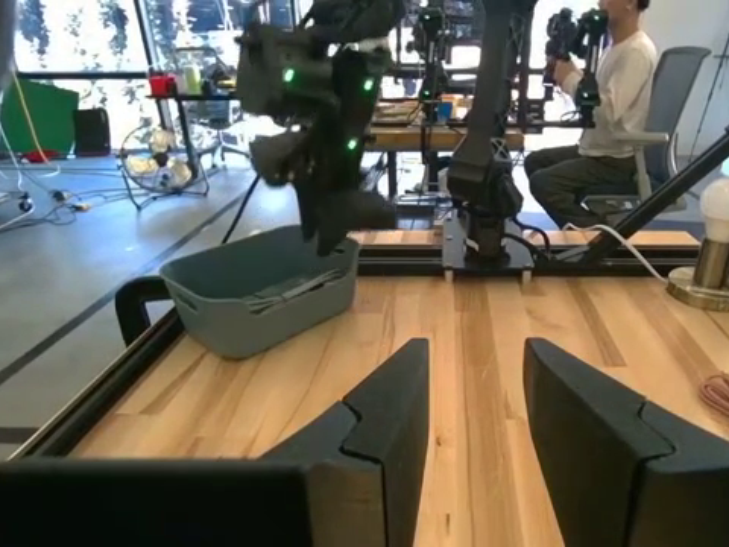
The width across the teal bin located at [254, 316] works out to 199 mm.
